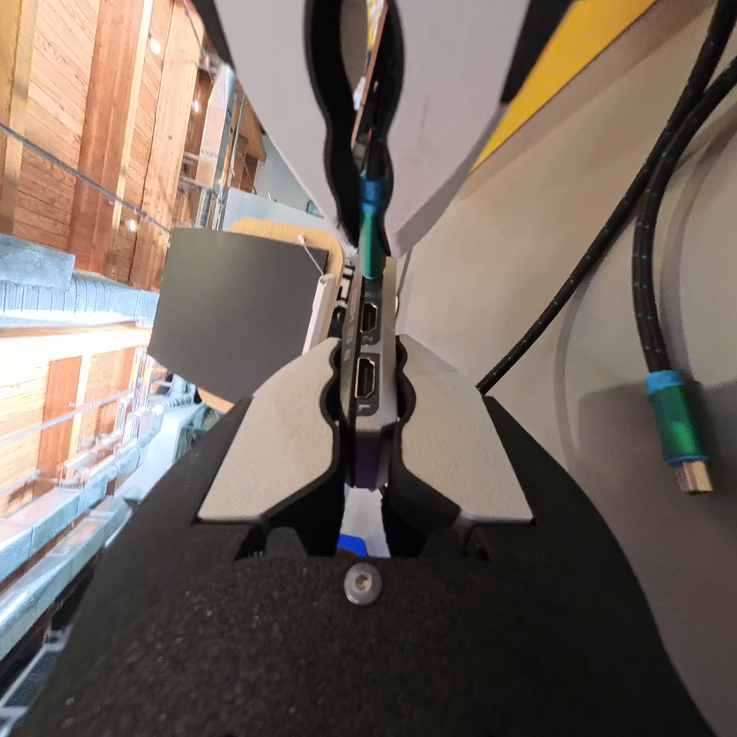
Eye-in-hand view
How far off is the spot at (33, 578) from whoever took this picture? 3.14 m
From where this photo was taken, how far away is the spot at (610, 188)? 0.17 m
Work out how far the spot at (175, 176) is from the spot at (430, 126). 5.96 m
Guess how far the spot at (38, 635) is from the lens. 3.62 m
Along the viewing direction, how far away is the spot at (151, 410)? 4.70 m
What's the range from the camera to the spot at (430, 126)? 0.07 m
